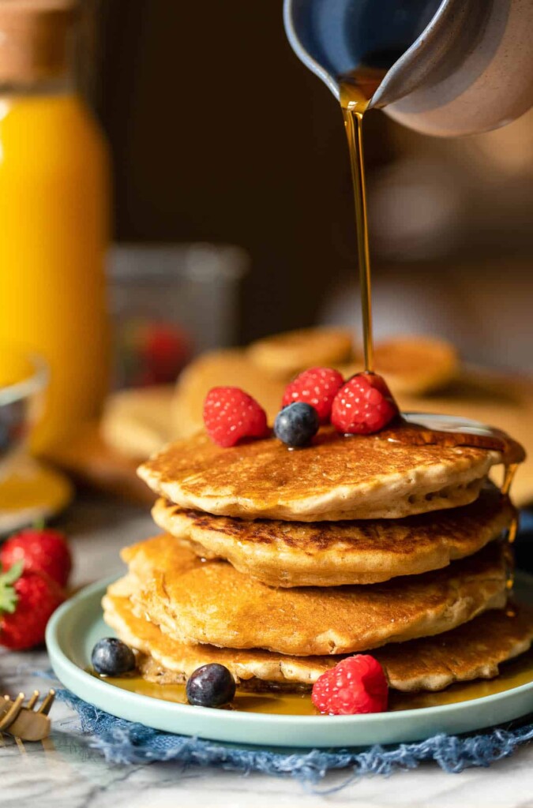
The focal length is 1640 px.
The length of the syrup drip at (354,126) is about 98 mm.
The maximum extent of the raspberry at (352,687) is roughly 22 mm.
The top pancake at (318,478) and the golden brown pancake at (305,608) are 40 mm apart.
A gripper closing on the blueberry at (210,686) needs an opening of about 14 mm.
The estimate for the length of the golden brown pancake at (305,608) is 112 mm.
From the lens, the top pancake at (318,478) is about 497 mm away.
